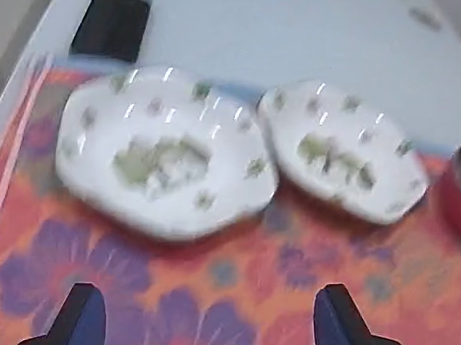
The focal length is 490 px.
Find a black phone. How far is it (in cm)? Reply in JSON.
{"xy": [114, 22], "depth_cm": 57.7}
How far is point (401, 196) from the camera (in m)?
0.480
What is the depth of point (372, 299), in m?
0.403
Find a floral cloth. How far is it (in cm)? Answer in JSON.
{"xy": [225, 304], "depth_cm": 36.2}
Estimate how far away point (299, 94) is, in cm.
53.6
